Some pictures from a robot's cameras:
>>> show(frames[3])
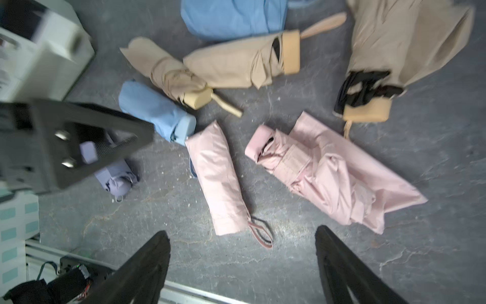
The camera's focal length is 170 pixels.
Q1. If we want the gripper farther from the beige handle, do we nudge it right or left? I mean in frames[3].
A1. Left.

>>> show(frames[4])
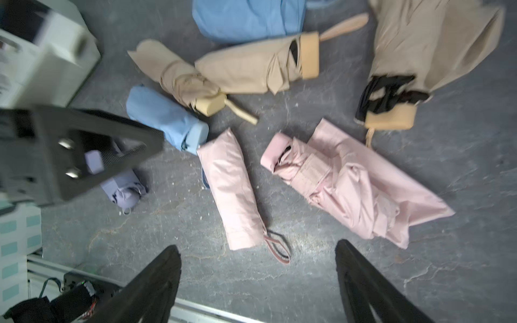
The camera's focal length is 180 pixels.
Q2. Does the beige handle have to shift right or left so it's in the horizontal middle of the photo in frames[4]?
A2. Left.

